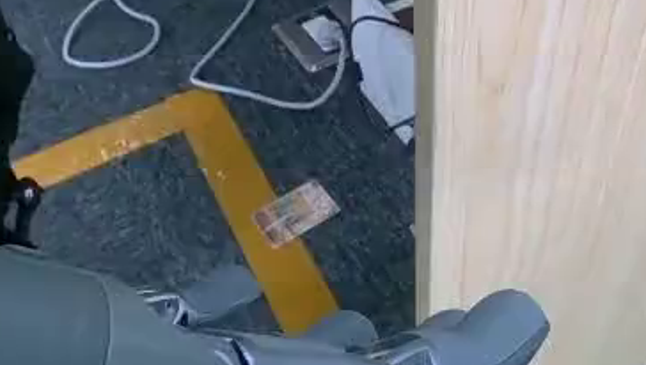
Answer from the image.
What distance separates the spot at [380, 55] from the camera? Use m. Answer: I'd estimate 0.881 meters.
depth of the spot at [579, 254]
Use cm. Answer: Its depth is about 45.3 centimeters.
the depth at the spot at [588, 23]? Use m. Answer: I'd say 0.298 meters.
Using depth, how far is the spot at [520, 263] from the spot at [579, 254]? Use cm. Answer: Around 5.2 centimeters, point to point.
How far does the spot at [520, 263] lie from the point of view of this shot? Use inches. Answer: The spot at [520, 263] sits about 16.6 inches away.
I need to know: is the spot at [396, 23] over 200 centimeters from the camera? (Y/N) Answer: N
